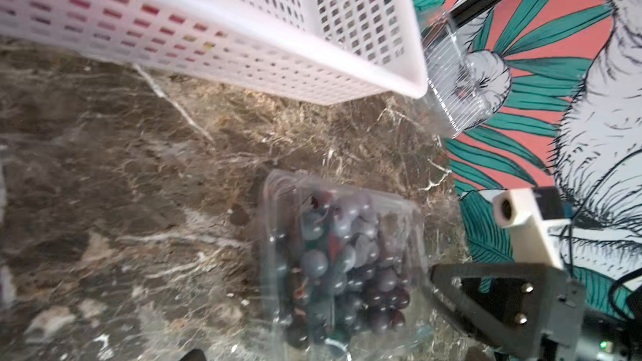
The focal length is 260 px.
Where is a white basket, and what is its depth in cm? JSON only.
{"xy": [319, 43], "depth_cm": 14.3}
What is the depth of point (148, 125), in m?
0.172
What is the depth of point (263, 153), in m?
0.233
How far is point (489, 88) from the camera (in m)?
0.584
